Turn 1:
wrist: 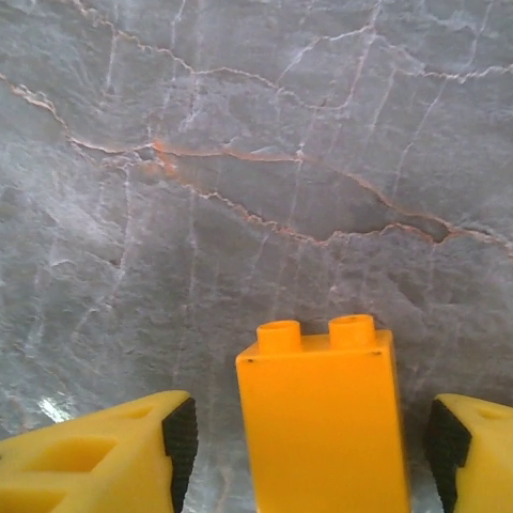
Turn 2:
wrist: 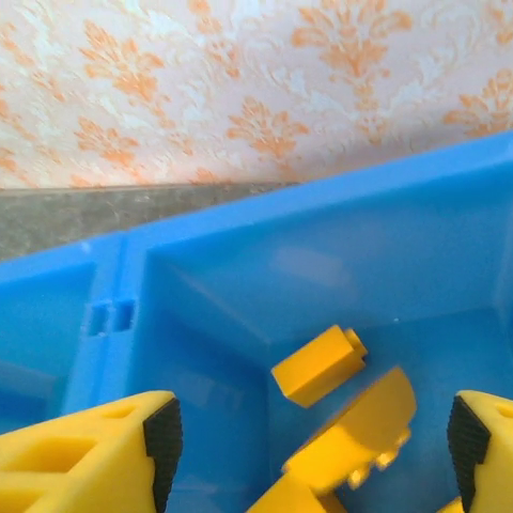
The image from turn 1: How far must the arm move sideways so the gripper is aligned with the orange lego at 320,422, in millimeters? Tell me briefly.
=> Something like 1 millimeter to the right.
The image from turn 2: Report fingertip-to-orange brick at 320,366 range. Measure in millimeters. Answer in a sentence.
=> The fingertips are 103 millimeters from the orange brick at 320,366.
